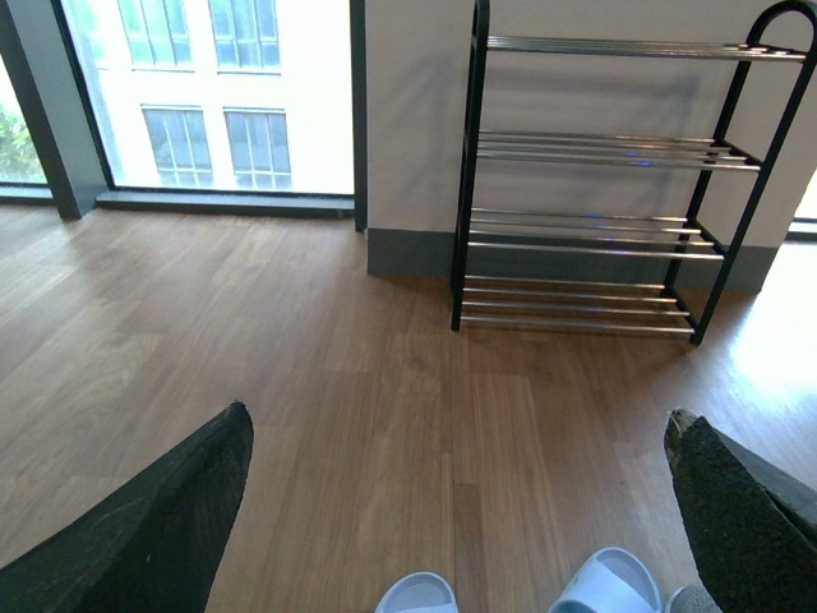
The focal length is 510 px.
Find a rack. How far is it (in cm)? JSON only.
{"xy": [478, 305], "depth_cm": 107.8}
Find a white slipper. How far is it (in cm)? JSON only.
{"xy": [421, 593], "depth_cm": 55.7}
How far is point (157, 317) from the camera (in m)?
1.072
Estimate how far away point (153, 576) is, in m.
0.069
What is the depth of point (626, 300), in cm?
111.0
